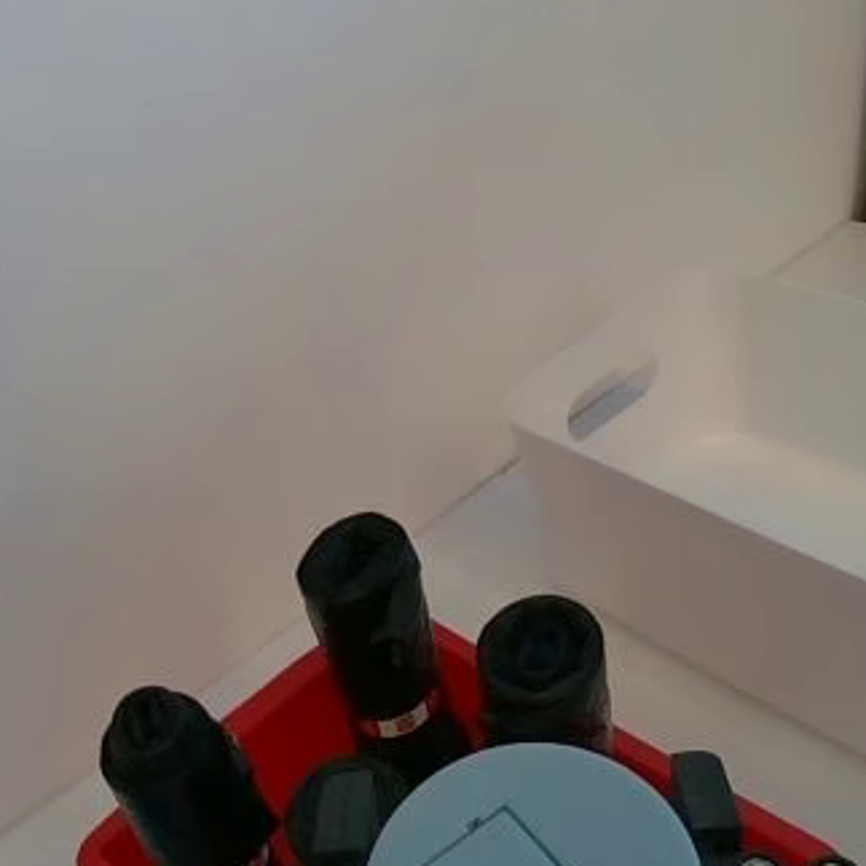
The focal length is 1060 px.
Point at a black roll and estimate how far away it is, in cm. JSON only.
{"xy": [540, 647], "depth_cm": 33.5}
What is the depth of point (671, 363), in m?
0.627
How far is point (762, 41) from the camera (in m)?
0.713
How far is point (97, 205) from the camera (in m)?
0.422
